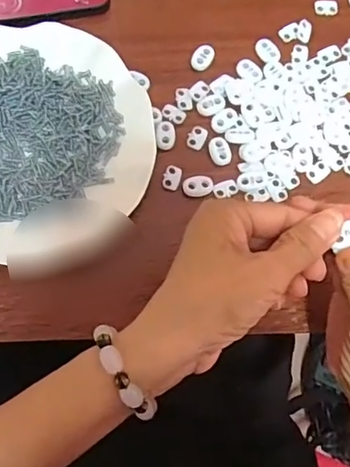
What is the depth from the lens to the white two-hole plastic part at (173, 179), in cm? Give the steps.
Edges: (171, 165), (171, 191)
True span across the view ≈ 2.0 cm
Apparent span = 191 − 165 = 26 px
Focal length ≈ 510 px
Distance from the camera = focal length × true span / apparent span = 510 × 2.0 / 26 = 39.2 cm
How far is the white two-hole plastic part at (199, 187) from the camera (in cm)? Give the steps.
Edges: (182, 186), (213, 186)
True span across the view ≈ 2.4 cm
Apparent span = 213 − 182 = 31 px
Distance from the camera = focal length × true span / apparent span = 510 × 2.4 / 31 = 39.5 cm
